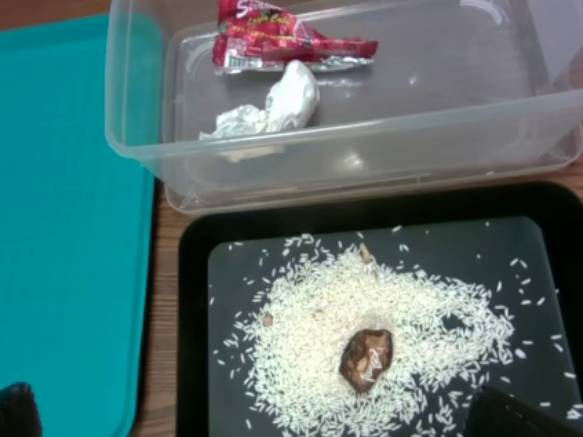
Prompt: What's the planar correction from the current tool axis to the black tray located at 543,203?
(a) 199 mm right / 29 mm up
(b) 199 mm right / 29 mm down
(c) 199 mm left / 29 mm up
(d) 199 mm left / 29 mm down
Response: b

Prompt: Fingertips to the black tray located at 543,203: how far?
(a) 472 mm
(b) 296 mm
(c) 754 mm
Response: b

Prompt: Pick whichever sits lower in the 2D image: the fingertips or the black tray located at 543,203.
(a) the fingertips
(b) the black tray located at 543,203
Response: a

